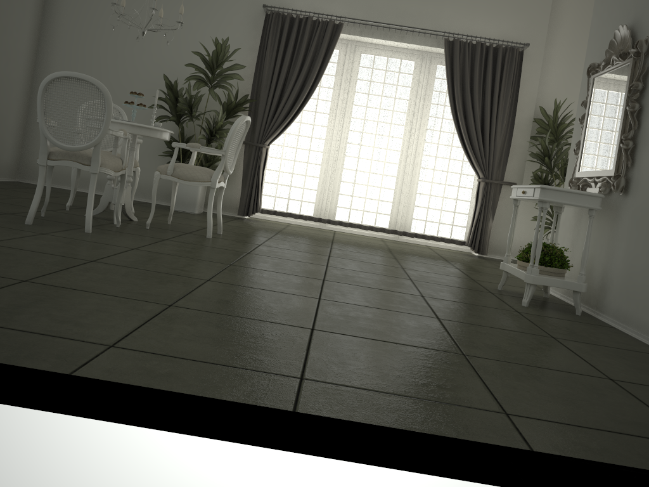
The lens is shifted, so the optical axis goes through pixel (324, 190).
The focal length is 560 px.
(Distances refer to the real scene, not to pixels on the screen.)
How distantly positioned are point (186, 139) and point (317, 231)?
196 cm

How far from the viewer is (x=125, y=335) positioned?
5.98 ft

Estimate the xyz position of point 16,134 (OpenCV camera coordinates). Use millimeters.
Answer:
(-3900, -707, 7093)

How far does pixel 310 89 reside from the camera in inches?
274

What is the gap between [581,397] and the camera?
1921 millimetres

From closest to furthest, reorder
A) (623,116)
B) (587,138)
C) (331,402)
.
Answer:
1. (331,402)
2. (623,116)
3. (587,138)

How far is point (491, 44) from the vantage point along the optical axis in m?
6.76

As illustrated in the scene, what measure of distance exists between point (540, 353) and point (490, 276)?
2.65m

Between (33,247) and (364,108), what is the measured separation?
4678 mm

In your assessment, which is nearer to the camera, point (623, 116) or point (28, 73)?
point (623, 116)

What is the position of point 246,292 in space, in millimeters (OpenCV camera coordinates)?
(-384, 501, 2748)

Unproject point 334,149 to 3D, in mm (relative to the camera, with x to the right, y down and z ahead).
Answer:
(124, -520, 7062)

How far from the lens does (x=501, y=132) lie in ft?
22.2

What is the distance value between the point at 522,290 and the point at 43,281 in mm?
3462

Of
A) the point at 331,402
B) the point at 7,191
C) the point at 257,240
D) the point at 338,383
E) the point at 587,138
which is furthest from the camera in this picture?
the point at 7,191

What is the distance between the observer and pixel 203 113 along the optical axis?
636 centimetres

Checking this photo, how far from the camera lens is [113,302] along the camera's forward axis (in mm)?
2196

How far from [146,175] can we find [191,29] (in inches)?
77.1

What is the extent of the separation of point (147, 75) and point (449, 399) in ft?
21.2

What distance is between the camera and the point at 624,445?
1556 millimetres

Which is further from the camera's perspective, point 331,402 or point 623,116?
point 623,116

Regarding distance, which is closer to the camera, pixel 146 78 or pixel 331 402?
pixel 331 402

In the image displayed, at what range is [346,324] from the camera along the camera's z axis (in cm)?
242
